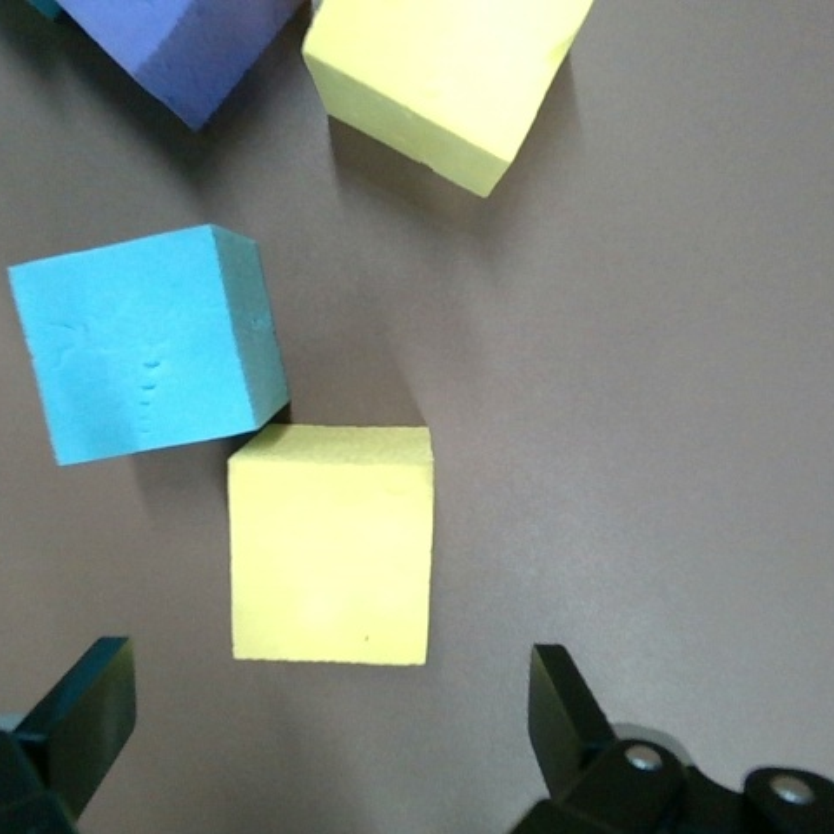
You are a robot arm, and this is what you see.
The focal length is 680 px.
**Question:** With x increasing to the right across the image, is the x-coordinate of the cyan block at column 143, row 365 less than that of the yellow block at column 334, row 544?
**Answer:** Yes.

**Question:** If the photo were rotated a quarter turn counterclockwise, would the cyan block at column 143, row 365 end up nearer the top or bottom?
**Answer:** Bottom.

